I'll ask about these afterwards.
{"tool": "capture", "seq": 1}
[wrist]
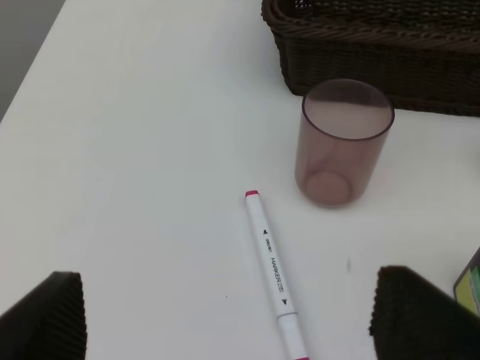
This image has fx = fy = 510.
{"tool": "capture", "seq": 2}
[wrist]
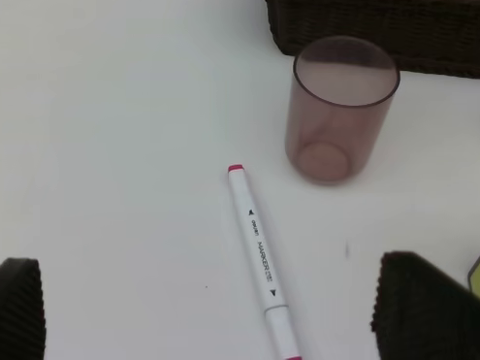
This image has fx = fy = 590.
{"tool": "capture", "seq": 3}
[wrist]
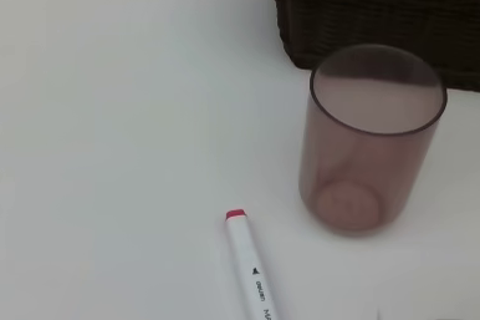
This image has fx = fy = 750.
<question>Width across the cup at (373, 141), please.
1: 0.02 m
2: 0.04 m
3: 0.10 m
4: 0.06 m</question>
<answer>4</answer>
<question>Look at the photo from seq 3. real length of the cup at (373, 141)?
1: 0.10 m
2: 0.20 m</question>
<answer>1</answer>
